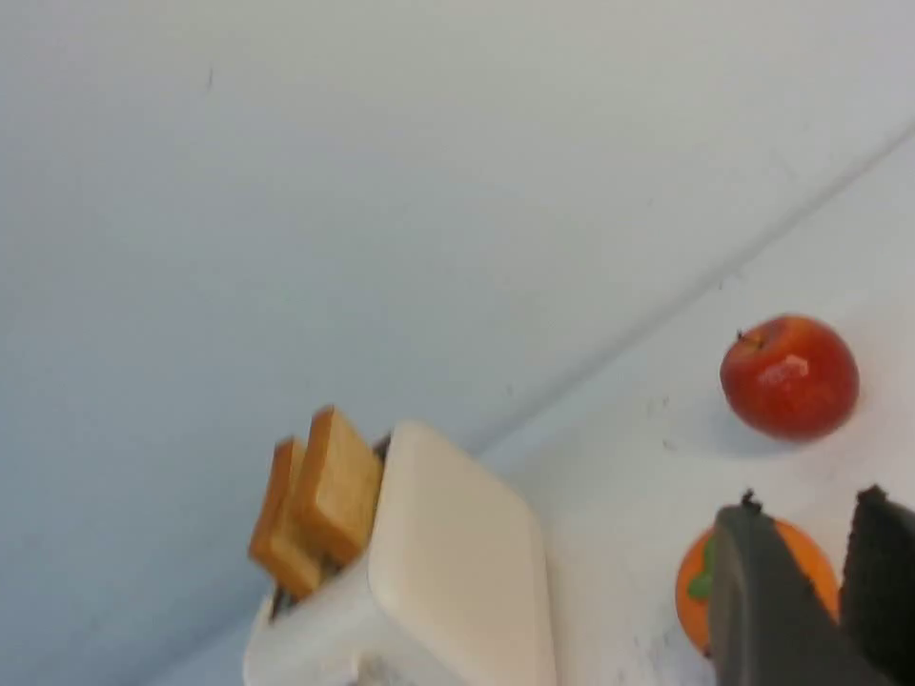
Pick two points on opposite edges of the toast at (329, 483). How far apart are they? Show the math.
Actual size ~ 5.4 cm
Edges: (299, 476), (378, 496)
Apparent size = sqrt((378 - 299)**2 + (496 - 476)**2) = 81 px
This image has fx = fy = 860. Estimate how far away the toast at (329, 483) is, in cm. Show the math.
Depth = focal length * actual size / apparent size = 860 * 5.4 / 81 = 57.3 cm
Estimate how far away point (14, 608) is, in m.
1.045
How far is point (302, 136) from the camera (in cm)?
74.7
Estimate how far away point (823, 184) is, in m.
0.745
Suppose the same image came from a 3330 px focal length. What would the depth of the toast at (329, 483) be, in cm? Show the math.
Depth = focal length * actual size / apparent size = 3330 * 5.4 / 81 = 222.0 cm
